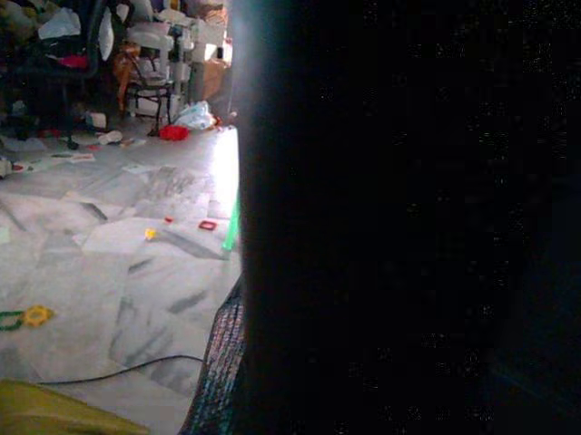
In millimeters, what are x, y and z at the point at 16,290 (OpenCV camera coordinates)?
(-805, 228, 1092)

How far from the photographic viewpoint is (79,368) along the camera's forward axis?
89.8cm

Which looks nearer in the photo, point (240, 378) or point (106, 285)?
point (240, 378)

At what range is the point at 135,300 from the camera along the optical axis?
1126mm

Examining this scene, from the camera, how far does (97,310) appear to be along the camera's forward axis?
41.97 inches

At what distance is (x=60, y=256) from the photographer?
1.26 metres

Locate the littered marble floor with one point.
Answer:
(110, 272)

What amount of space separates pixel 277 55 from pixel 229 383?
0.170 ft

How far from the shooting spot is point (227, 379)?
62 millimetres

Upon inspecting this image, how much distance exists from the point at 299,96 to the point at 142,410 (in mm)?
965

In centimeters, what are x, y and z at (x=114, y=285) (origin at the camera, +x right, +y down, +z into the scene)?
(-55.4, 23.1, 117.0)

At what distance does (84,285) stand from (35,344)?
24.2 centimetres

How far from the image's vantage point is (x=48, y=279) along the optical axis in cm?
115.1

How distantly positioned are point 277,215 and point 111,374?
102.4cm

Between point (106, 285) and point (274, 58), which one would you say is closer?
point (274, 58)

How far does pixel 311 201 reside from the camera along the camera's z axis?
0.06 m

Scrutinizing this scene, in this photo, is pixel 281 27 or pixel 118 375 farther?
pixel 118 375

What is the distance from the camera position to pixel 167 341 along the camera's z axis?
39.65 inches
